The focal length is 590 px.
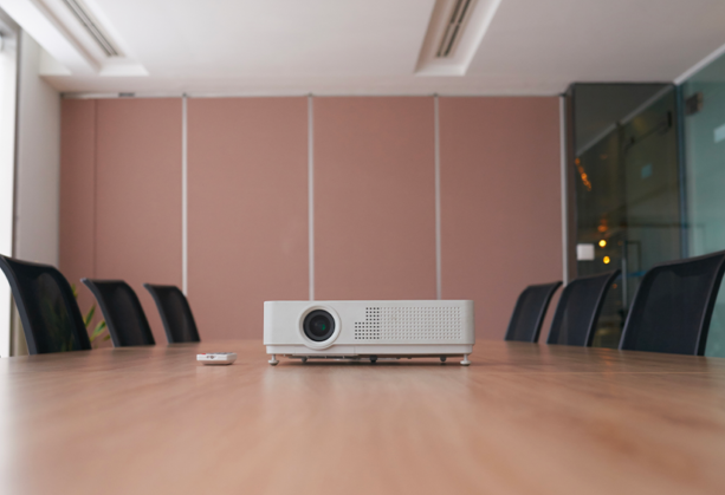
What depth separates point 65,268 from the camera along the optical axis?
225 inches

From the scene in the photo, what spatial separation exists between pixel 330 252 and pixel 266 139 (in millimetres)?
1273

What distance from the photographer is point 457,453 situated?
33 centimetres

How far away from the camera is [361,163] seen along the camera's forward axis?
583 cm

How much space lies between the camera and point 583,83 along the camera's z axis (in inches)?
225

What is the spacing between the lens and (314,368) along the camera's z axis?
103 cm

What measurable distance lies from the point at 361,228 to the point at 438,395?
16.9ft

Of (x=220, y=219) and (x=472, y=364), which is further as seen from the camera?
(x=220, y=219)

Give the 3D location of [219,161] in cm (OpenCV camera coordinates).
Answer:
(-140, -84, 582)

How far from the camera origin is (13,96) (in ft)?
16.8

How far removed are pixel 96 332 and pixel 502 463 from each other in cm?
542

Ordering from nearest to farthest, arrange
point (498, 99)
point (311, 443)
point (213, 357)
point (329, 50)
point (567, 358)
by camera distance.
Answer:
point (311, 443), point (213, 357), point (567, 358), point (329, 50), point (498, 99)

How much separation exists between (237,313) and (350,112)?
7.40 feet

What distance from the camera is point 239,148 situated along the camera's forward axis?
5830 millimetres

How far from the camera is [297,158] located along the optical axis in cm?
583

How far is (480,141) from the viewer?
19.3 ft

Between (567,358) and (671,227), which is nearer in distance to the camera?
(567,358)

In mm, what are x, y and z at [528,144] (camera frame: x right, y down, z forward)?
(1630, -1012, 5885)

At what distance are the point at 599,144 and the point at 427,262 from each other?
197 cm

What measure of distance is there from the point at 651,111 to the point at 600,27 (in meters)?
1.48

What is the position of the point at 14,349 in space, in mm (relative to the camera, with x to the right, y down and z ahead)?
(-2971, 870, 5040)

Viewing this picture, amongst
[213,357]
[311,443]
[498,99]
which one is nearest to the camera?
[311,443]
